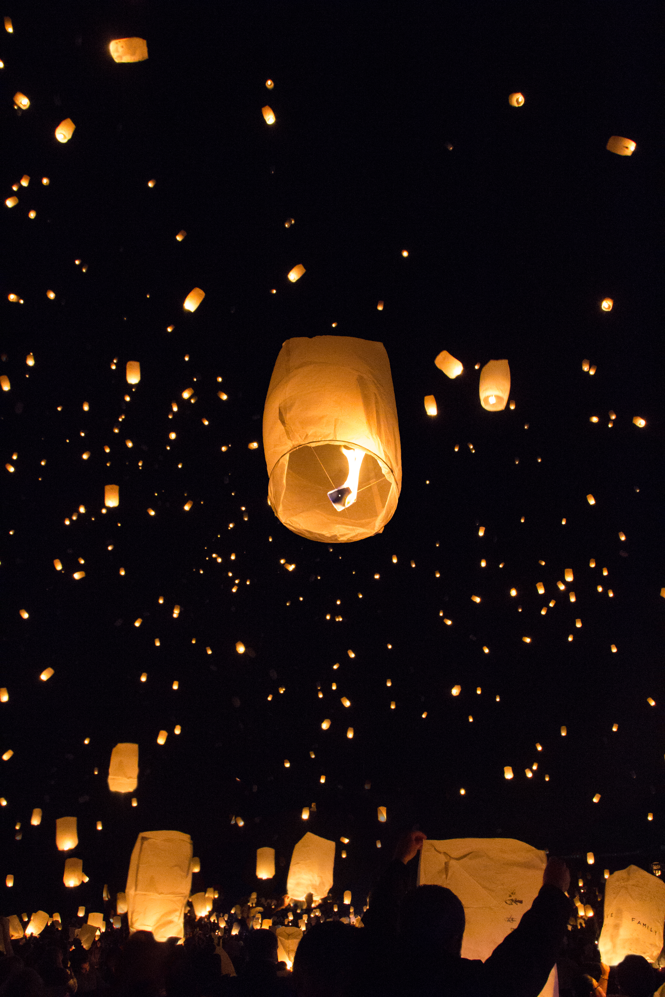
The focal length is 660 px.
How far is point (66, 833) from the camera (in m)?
7.328
